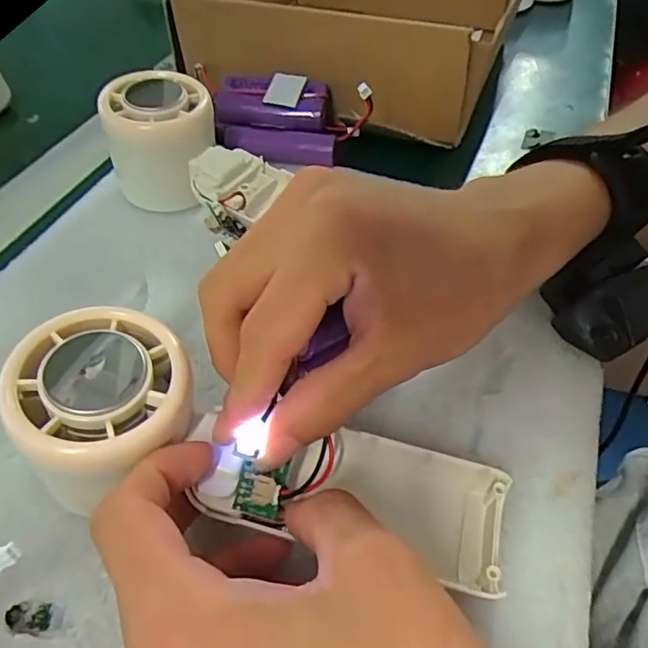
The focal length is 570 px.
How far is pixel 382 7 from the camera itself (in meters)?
0.551

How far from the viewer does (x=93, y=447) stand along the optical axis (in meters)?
0.163

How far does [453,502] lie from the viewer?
0.198m

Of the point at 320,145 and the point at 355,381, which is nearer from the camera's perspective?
the point at 355,381

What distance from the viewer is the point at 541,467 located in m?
0.212

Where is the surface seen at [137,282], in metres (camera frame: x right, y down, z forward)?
(-0.092, -0.021, 0.281)

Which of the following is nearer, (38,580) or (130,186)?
(38,580)

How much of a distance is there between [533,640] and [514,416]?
8.0cm

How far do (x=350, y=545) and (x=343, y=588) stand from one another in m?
0.012

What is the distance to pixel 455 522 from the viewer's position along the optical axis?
19.5 cm

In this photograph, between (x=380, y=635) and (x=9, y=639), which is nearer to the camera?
(x=380, y=635)

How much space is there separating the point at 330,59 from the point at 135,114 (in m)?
0.129

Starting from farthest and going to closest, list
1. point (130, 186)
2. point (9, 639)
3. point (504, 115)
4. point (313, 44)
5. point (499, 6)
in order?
point (499, 6)
point (504, 115)
point (313, 44)
point (130, 186)
point (9, 639)

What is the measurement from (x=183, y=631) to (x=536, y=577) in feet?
0.404

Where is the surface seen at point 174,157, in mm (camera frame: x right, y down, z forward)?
(-76, -85, 289)

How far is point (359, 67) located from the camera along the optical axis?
1.119ft

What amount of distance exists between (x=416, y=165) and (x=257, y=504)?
0.265m

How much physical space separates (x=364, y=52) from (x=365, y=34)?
11mm

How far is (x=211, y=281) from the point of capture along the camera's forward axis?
179mm

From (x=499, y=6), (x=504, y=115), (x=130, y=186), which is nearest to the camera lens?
(x=130, y=186)

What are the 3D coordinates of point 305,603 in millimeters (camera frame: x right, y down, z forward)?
(-4, 62, 126)

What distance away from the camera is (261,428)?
0.176m

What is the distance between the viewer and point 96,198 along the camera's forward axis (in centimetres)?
31.4
